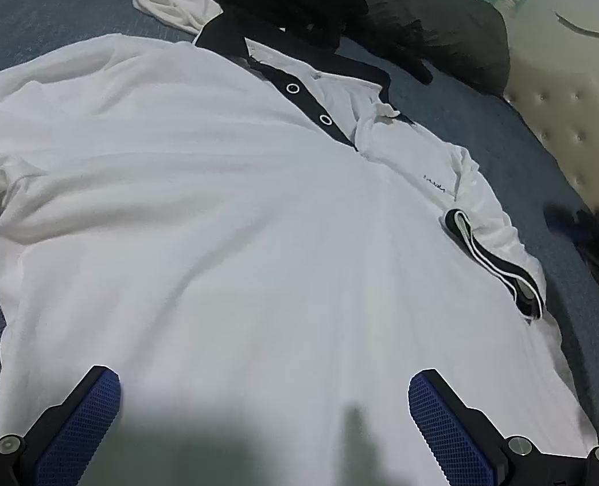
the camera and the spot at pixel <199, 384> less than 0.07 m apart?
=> No
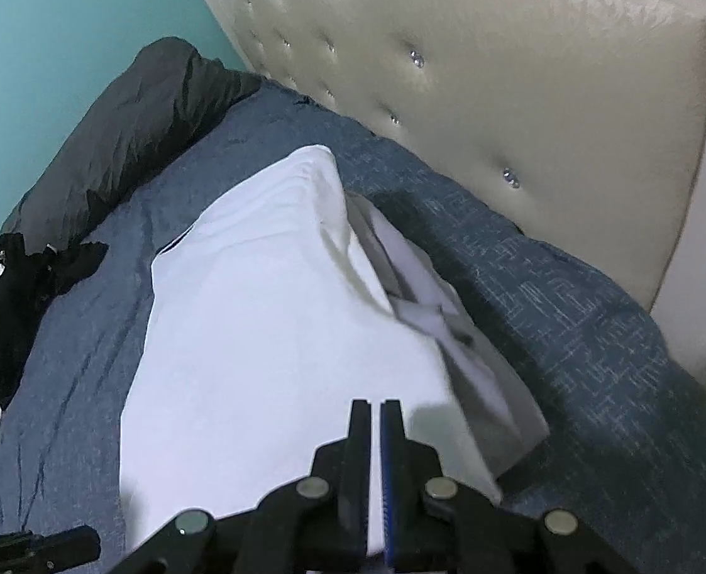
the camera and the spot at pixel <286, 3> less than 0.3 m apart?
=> No
